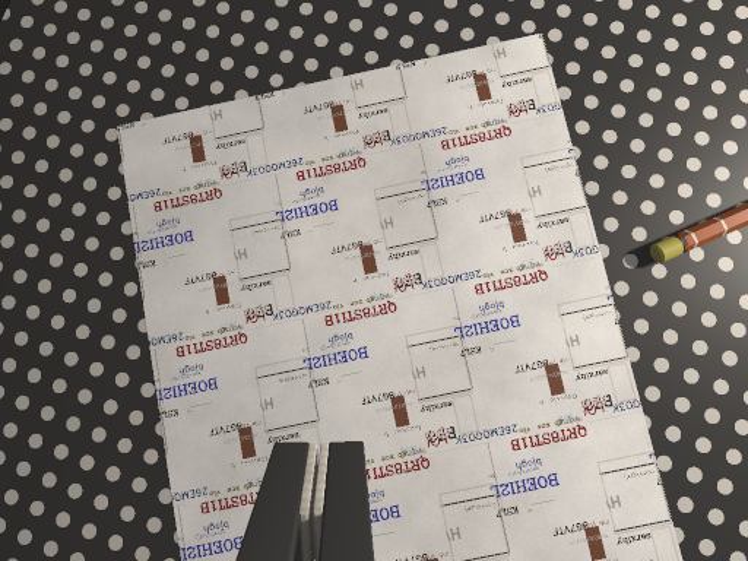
**Tell me how much farther the gripper must advance to line up with the sheet of paper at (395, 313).**
11.0 centimetres.

**As viewed from the wrist camera, by how much is the spot at (129, 536) above or below the gripper's line?**
10.0 centimetres down.

**Which is in closer range of the fingertips, the spot at (12, 532) or the spot at (566, 547)?**
The spot at (566, 547).

**Does the sheet of paper appear on the right-hand side relative to the gripper? (Y/N)**
Y.

